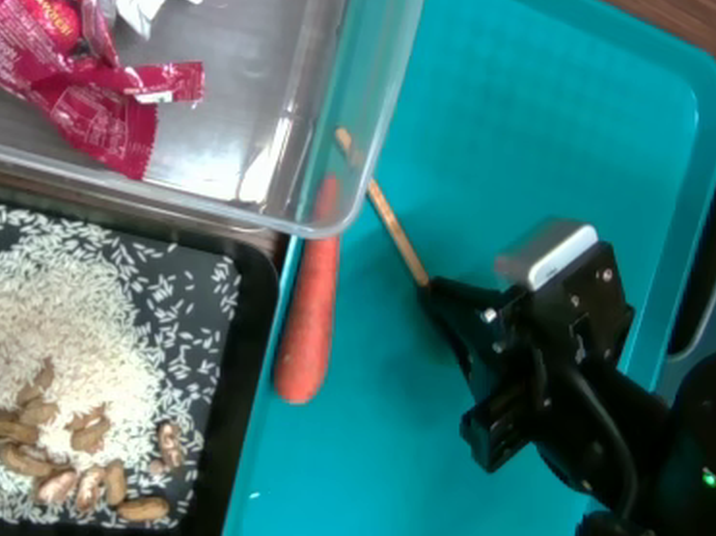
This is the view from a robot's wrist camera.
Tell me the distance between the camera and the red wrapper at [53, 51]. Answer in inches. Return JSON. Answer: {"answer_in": 11.0}
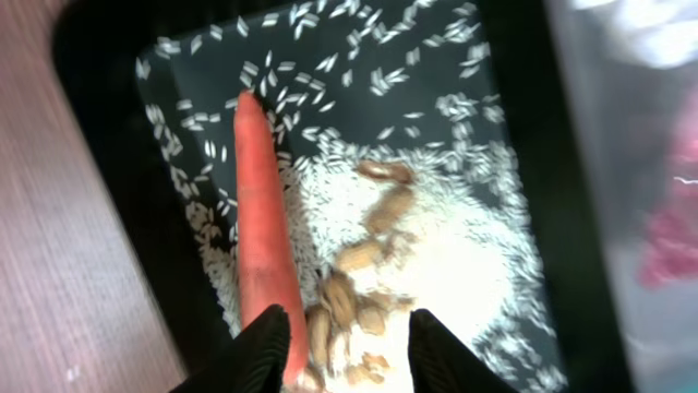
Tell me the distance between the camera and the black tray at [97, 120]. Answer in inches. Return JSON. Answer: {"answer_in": 6.1}
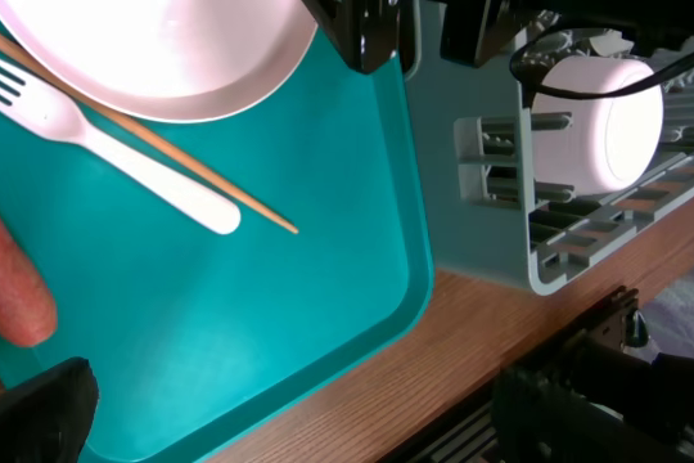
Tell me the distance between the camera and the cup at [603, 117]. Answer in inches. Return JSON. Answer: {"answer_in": 11.6}
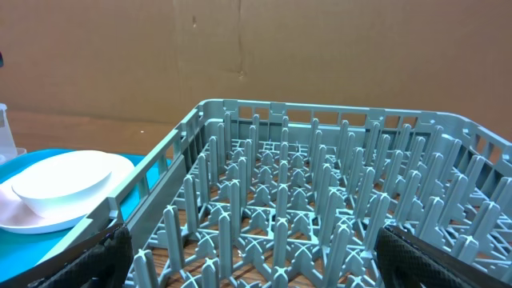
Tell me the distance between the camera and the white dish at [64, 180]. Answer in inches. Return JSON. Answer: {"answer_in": 13.6}
